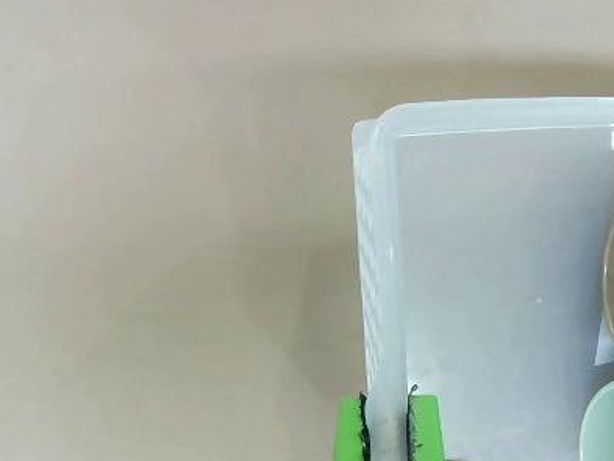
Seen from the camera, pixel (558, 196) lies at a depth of 21.3 centimeters.
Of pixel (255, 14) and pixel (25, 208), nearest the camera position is pixel (255, 14).
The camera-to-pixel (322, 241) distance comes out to 26.0 centimeters.
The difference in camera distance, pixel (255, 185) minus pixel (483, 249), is 4.0 centimeters.
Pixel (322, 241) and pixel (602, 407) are 15.1 centimeters apart.
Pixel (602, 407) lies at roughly 22.3 centimeters from the camera.
